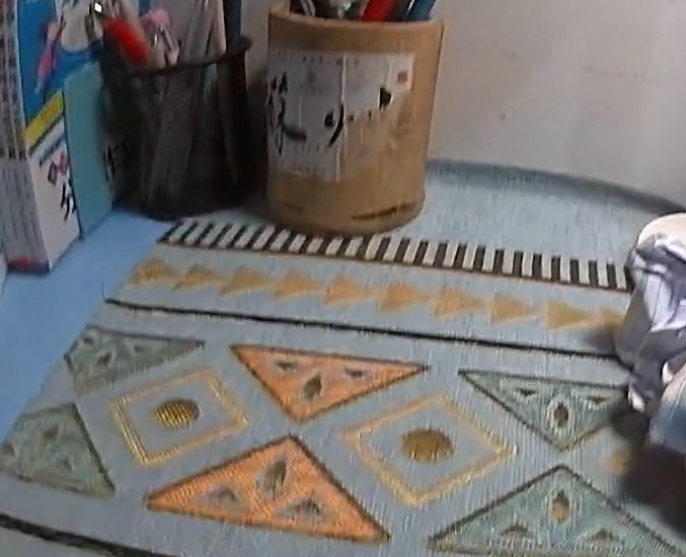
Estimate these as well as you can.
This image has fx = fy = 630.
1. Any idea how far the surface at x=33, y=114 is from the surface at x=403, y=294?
Approximately 22.3 cm.
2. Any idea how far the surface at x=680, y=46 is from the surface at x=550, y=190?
Approximately 13.2 cm.
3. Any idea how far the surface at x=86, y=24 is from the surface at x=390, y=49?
Approximately 18.2 cm.
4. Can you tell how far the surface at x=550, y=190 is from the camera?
I'd say 40.1 cm.
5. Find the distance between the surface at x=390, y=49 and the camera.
It's about 30.1 cm away.
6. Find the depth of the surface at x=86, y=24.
Around 32.6 cm.
